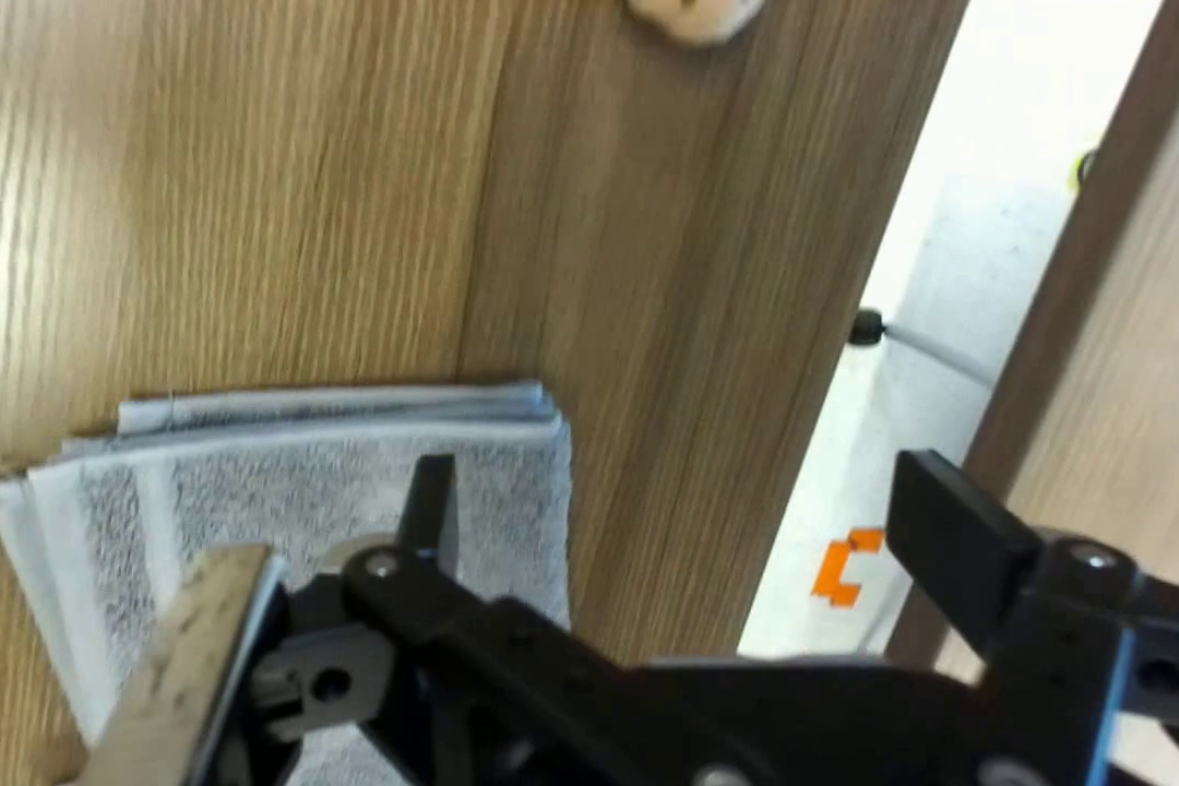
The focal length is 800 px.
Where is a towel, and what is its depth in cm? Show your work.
Location: (282, 479)
Opposite edges: (24, 593), (569, 458)
Apparent size = √((569 − 24)² + (593 − 458)²) = 561 px
True size ≈ 18.7 cm
Depth = focal length × true size / apparent size = 800 × 18.7 / 561 = 26.7 cm
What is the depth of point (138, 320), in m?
0.249
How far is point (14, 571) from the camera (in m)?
0.264
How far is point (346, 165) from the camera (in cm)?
25.0
